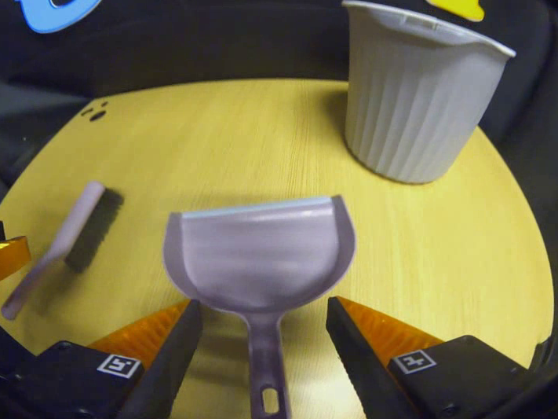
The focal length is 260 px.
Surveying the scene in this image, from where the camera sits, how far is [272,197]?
0.919ft

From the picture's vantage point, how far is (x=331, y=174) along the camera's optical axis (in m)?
0.299

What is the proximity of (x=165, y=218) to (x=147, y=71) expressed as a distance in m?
0.352

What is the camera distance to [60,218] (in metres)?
0.266

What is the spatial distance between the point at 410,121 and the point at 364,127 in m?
0.058

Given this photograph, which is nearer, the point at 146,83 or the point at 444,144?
the point at 444,144

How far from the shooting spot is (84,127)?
16.73 inches

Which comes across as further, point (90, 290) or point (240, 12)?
point (240, 12)

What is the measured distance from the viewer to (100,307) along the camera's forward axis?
0.195 m

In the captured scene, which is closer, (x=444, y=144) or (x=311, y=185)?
(x=444, y=144)

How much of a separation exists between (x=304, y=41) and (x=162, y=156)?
1.010 feet

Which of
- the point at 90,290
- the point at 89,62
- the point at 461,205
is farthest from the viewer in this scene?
the point at 89,62

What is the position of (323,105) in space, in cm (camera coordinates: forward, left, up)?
(40.0, -8.1, 20.3)

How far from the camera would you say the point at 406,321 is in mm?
187

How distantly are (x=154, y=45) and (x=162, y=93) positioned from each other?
17.1 centimetres

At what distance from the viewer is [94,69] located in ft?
1.111

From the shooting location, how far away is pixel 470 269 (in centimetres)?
20.8

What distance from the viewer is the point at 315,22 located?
0.280 m

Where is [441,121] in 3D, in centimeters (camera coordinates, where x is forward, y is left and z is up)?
(18.5, -15.4, 8.9)

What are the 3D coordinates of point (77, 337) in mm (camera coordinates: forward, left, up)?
(168, 211, -162)

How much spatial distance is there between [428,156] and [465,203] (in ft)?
0.345

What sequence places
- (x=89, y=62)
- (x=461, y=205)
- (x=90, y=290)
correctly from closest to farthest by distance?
(x=90, y=290)
(x=461, y=205)
(x=89, y=62)

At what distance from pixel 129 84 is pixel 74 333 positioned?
0.514 metres
